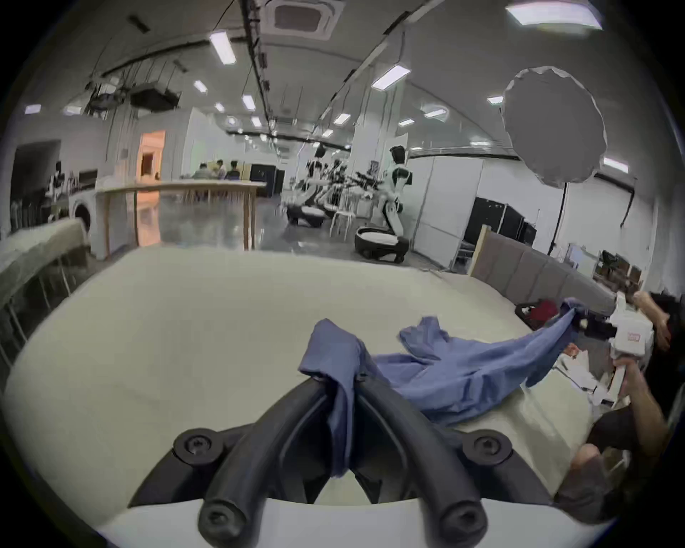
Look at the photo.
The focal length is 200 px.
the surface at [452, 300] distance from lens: 81 cm
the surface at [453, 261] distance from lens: 272 cm
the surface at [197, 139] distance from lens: 454 cm
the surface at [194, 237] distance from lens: 231 cm
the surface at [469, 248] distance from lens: 363 cm
